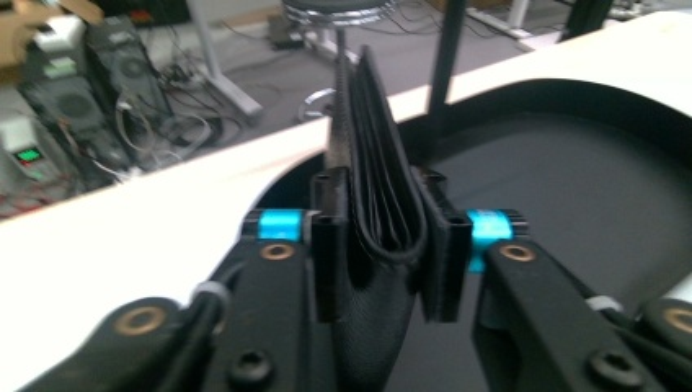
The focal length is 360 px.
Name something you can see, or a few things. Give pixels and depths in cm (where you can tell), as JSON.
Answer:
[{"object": "wallet", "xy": [376, 187]}, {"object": "tray", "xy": [573, 187], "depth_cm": 22.7}]

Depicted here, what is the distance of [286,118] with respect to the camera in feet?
4.761

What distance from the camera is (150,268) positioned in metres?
0.192

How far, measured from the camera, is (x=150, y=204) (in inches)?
9.04

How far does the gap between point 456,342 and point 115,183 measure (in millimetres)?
1377

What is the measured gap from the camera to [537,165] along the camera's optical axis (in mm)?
242

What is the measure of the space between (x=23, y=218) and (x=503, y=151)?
1.057ft

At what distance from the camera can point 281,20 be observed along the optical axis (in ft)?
6.739

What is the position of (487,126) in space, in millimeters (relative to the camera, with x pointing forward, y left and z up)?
(268, -107, 53)

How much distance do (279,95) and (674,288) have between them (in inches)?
61.54

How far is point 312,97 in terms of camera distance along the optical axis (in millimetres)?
1536

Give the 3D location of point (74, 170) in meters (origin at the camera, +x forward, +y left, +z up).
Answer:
(1.149, 0.890, 0.084)

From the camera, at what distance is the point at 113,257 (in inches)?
7.77

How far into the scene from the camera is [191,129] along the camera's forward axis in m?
1.401

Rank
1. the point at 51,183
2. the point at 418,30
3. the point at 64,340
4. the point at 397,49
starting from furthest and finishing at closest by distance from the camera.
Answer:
the point at 418,30 → the point at 397,49 → the point at 51,183 → the point at 64,340

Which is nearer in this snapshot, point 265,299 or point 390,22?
point 265,299

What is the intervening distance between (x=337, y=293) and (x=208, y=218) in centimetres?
15.7

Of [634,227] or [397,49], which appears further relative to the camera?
[397,49]
